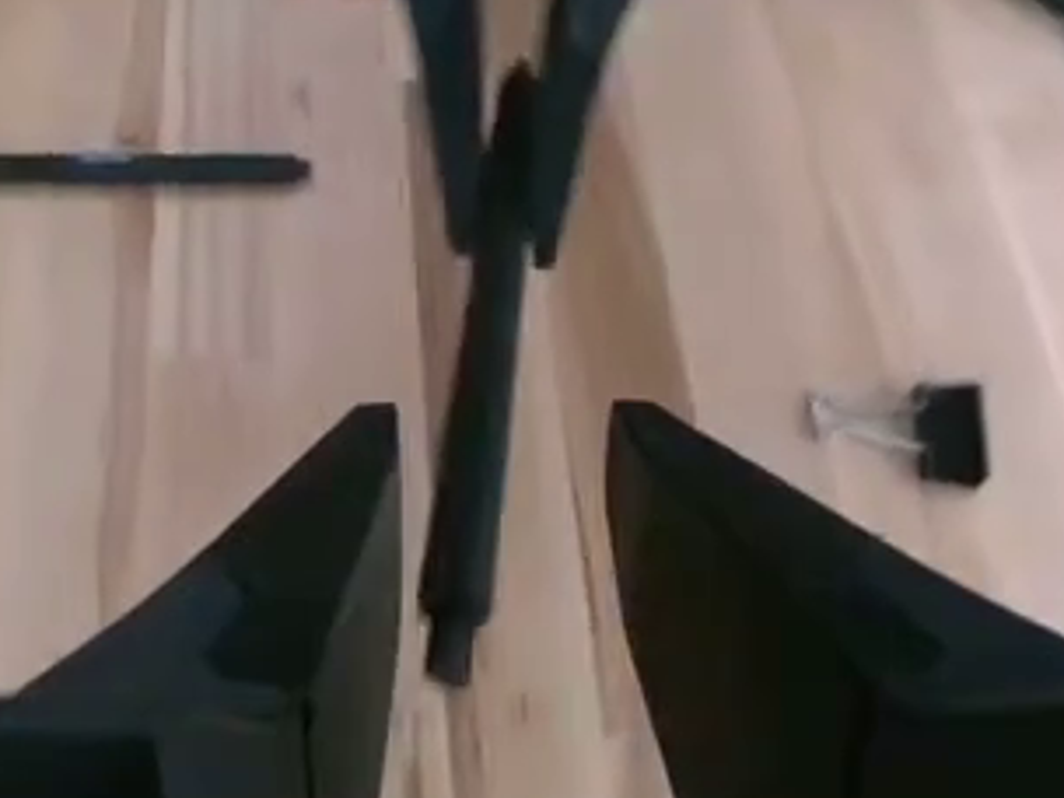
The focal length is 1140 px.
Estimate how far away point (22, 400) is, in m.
0.343
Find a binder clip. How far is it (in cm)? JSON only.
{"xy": [929, 425], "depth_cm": 36.7}
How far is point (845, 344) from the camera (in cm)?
38.6
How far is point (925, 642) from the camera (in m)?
0.062
